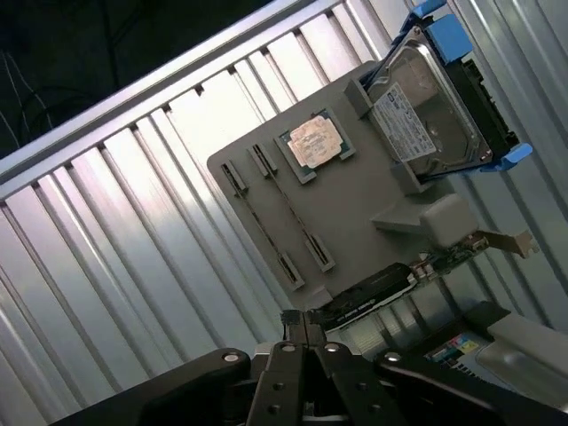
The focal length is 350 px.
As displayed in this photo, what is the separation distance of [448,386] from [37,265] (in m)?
0.415

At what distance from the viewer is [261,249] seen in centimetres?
36.2

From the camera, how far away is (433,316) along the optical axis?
1.236ft

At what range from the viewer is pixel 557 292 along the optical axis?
38.1 centimetres

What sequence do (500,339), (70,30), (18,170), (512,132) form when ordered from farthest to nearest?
(70,30) → (18,170) → (500,339) → (512,132)

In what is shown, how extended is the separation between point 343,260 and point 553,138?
27.0 centimetres

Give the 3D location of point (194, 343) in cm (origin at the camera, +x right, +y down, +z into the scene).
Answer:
(-9.4, 13.5, 37.1)

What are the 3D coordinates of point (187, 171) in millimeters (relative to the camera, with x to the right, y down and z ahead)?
(-100, -48, 368)

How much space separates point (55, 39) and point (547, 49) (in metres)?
1.379

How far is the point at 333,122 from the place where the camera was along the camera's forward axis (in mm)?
351

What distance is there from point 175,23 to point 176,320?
44.58 inches

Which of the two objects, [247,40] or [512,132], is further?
[247,40]

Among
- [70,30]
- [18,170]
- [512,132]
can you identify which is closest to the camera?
[512,132]

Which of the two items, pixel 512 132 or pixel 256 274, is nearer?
pixel 512 132

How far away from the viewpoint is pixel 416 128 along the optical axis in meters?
0.277

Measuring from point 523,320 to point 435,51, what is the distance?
24.3 centimetres

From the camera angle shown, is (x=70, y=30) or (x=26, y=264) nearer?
(x=26, y=264)

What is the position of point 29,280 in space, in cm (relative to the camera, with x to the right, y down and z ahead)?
(-26.9, 6.7, 36.7)

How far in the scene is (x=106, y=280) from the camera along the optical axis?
14.51 inches

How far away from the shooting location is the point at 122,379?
1.216 feet

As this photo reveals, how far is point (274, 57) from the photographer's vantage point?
367 millimetres

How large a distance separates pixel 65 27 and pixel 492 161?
4.634 feet

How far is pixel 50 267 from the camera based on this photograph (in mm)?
367
